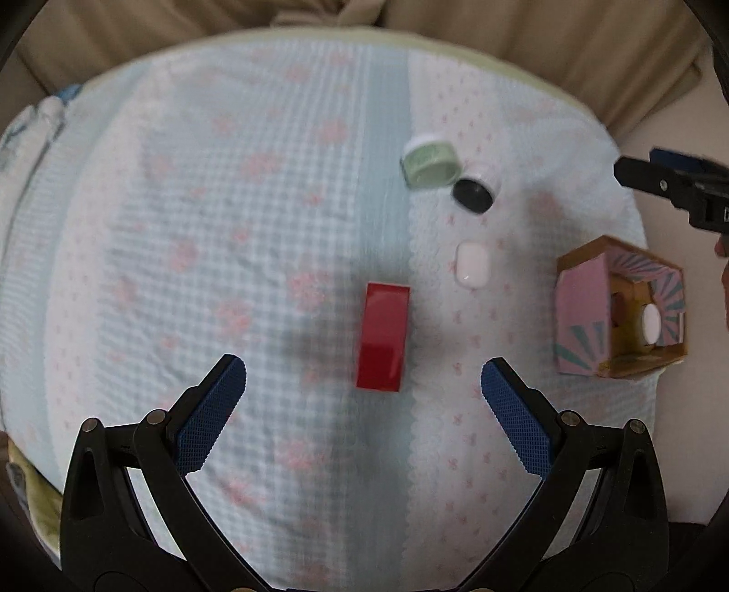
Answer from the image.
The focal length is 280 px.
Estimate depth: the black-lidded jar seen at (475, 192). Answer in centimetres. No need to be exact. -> ~33cm.
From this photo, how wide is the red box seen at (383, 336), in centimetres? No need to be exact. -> ~5cm.
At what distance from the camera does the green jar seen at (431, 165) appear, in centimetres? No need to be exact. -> ~31cm.
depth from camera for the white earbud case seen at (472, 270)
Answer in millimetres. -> ~345mm.
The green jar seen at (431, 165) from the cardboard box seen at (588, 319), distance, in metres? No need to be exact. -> ~0.29m.
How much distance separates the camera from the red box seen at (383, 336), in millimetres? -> ~275mm.
